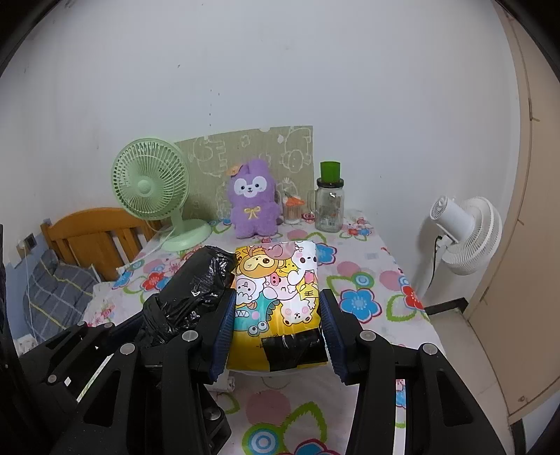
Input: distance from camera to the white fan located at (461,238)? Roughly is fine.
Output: ~52 centimetres
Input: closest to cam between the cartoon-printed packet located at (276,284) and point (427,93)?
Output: The cartoon-printed packet located at (276,284)
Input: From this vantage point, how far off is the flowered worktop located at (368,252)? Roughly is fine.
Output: ~49 centimetres
